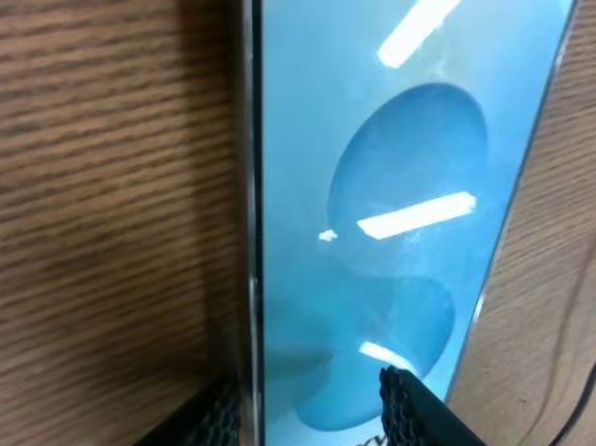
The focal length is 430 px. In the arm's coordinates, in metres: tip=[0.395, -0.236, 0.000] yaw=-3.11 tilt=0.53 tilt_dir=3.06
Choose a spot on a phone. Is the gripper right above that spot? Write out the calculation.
Phone: pixel (393, 85)
Where the gripper would land: (300, 370)
Gap right in the picture: about 0.017 m
Gap up in the picture: about 0.063 m
Picture right, in the arm's axes = (cos(yaw), sin(yaw)) = (cos(-3.11), sin(-3.11)) = (-1.000, -0.032)
Picture up, in the arm's axes = (-sin(yaw), cos(yaw)) = (0.032, -1.000)
Move = gap right * picture right + gap up * picture up = 0.017 * (-1.000, -0.032) + 0.063 * (0.032, -1.000) = (-0.015, -0.064) m
Goal = tip + move = (0.395, -0.236) + (-0.015, -0.064) = (0.380, -0.300) m
Distance to move = sqrt((-0.015)^2 + (-0.064)^2) = 0.066 m
Lined up (within 0.02 m)? 0.066 >= 0.02, so no
